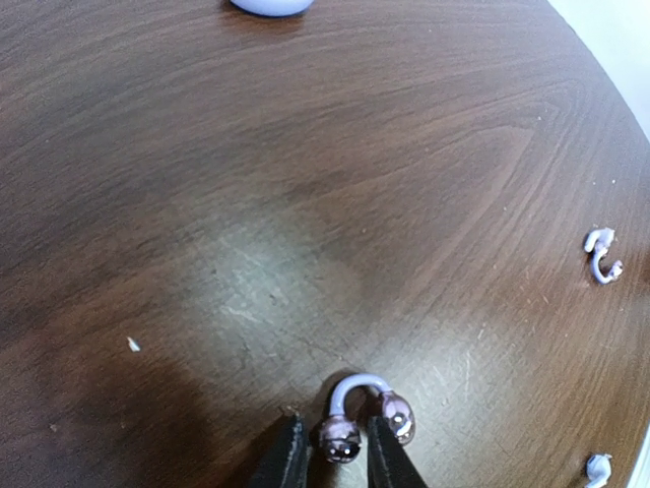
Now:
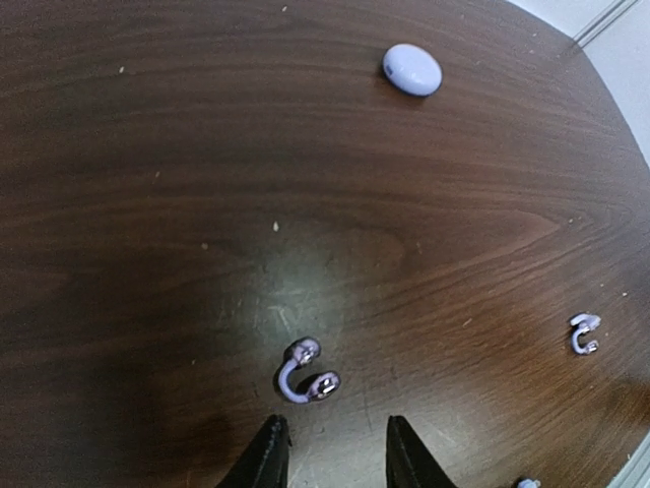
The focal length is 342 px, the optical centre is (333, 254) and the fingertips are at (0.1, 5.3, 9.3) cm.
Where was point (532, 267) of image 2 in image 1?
[527, 202]
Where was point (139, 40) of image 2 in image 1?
out of view
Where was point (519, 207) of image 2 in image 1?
[483, 126]
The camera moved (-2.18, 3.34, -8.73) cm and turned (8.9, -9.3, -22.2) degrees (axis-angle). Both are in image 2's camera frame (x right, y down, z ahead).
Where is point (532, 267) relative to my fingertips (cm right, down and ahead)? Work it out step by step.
In image 1: (527, 202)
Lens distortion: noticeable, but triangulation still works here
With the camera's turn undone = (527, 202) rotated by (-8.9, 9.3, 22.2) degrees = (604, 349)
Disparity in y = 349 - 267 = 82 px
Pixels from centre = 349 - 254 = 95 px
Depth = (focal length * move down - pixels from centre * move ahead) / disparity = (342 * 3.34 - 95 * (-8.73)) / 82 = (1142.28 - (-829.35)) / 82 = 1971.63 / 82 = 24.0 cm
Right of the camera: about 15.7 cm
Down from the camera: about 1.1 cm
Offset = (right, down, depth) - fingertips = (15.7, 1.1, 24.0) - (0.1, 5.3, 9.3) = (15.6, -4.2, 14.7) cm
If I closed now, would that point be between the fingertips? no
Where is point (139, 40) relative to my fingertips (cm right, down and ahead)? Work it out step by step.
In image 1: out of view, so can't triangulate
Estimated depth: about 18.6 cm
Right of the camera: about -14.0 cm
Down from the camera: about -15.4 cm
Offset = (right, down, depth) - fingertips = (-14.0, -15.4, 18.6) - (0.1, 5.3, 9.3) = (-14.1, -20.7, 9.3) cm
If I closed now, would that point be between the fingertips? no
